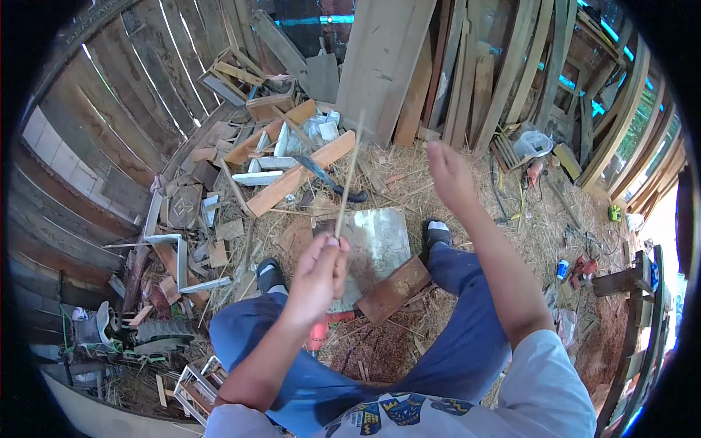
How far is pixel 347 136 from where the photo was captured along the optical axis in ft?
3.326

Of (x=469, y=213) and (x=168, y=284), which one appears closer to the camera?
(x=469, y=213)

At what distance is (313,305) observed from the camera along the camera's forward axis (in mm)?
257

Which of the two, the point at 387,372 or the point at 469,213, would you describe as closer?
the point at 469,213

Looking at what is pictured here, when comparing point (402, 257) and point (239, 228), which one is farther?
point (239, 228)

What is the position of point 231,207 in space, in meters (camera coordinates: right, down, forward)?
(-0.624, -0.074, 1.043)

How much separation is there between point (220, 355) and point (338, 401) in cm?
25.6

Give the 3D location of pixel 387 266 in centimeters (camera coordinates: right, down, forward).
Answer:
(11.6, 14.3, 70.9)

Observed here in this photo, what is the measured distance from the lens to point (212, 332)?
1.141 ft

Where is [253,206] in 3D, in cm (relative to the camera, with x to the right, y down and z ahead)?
(-42.2, -6.8, 90.2)

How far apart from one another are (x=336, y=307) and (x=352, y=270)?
12.8 centimetres

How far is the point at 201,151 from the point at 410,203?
127.4 cm

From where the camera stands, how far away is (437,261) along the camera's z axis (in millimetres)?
733

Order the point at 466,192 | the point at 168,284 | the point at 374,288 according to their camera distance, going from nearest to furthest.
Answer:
the point at 466,192, the point at 374,288, the point at 168,284

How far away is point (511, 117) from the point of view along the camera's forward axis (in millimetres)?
883

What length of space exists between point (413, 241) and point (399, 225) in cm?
21.3

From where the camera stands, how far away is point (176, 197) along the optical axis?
3.176 ft

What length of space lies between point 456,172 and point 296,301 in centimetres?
29.5

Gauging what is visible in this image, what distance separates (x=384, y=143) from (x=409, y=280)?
0.665m

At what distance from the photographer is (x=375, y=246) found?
0.716m

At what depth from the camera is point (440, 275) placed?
652mm

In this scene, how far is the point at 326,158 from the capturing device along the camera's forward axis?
1.009 metres

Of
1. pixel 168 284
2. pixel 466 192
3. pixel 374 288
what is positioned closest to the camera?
pixel 466 192
